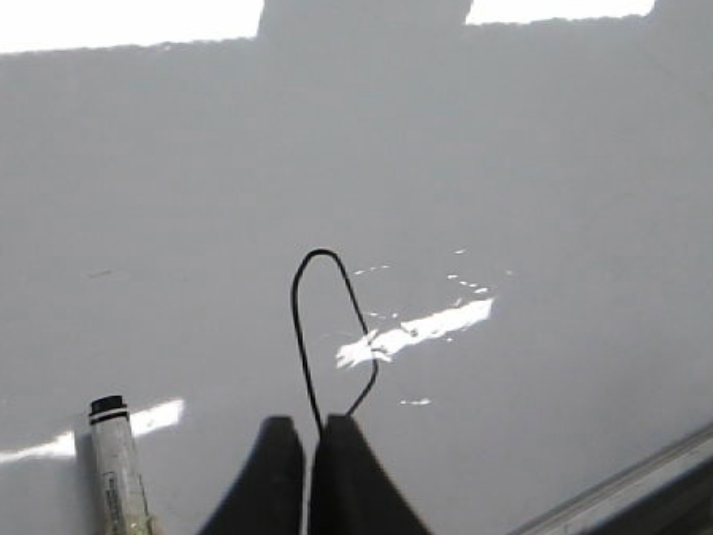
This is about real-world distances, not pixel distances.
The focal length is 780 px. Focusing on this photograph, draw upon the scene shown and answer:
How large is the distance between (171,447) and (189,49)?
0.20 metres

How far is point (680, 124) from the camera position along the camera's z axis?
1.890 ft

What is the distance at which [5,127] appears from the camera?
338 millimetres

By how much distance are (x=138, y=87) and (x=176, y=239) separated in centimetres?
7.9

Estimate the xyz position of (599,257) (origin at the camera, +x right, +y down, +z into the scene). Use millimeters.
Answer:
(151, -7, 498)

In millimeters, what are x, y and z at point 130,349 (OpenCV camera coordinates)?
(-99, 36, 338)

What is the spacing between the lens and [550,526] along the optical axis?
416 millimetres

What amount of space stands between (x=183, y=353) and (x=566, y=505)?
0.22 metres

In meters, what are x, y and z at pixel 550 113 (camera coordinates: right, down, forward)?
(0.125, -0.100, 0.514)

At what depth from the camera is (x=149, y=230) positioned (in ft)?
1.17

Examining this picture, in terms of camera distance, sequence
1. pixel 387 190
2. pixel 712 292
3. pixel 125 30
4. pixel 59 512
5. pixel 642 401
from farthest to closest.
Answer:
pixel 712 292 → pixel 642 401 → pixel 387 190 → pixel 125 30 → pixel 59 512

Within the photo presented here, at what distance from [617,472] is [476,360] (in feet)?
0.35

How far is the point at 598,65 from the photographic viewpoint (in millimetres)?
551

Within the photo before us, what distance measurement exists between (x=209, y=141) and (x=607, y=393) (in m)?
0.27

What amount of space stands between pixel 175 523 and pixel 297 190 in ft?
0.56

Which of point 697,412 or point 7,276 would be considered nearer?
point 7,276

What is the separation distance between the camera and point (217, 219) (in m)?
0.38

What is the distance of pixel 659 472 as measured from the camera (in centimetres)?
46.4

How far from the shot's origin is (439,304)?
0.43 m

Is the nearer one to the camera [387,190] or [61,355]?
[61,355]

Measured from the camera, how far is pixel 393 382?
399 millimetres

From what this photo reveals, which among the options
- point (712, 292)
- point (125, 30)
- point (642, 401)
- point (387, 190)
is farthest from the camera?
point (712, 292)

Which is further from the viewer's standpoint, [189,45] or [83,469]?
[189,45]
